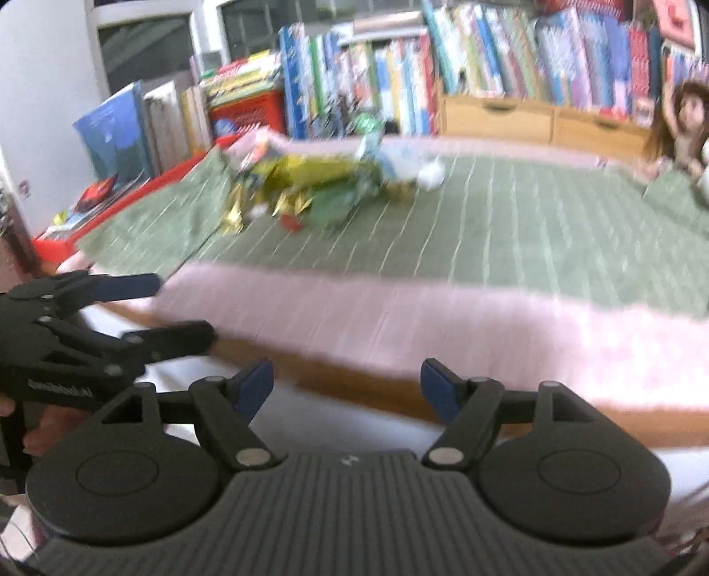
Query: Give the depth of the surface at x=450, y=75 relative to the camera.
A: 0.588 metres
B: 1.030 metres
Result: A
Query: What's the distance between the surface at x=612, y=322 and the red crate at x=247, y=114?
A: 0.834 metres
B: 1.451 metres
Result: A
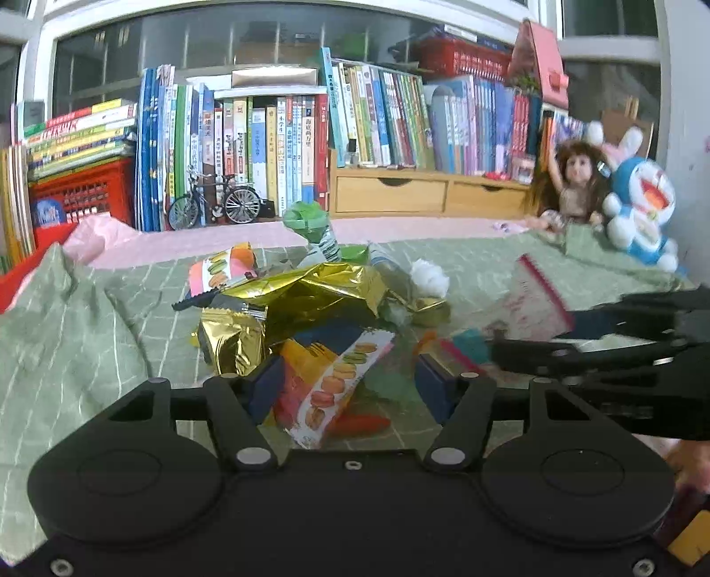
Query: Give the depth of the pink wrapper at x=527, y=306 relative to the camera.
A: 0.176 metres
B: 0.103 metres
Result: A
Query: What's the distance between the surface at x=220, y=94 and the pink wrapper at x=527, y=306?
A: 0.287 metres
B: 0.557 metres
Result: B
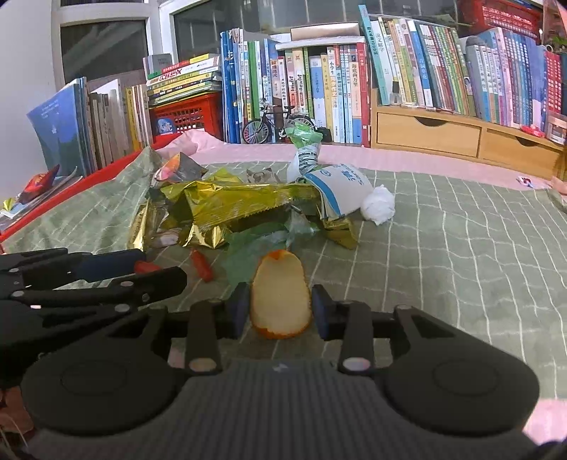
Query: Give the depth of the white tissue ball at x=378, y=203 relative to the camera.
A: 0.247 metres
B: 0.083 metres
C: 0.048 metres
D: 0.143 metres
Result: A
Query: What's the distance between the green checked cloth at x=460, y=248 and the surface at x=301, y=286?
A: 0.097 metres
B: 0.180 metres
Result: B
